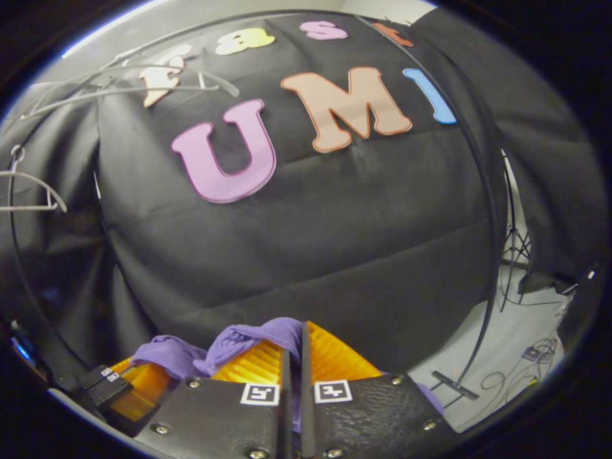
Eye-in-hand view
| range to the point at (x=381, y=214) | 52.5cm |
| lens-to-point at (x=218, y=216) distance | 51.7cm |
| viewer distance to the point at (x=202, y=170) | 50.2cm |
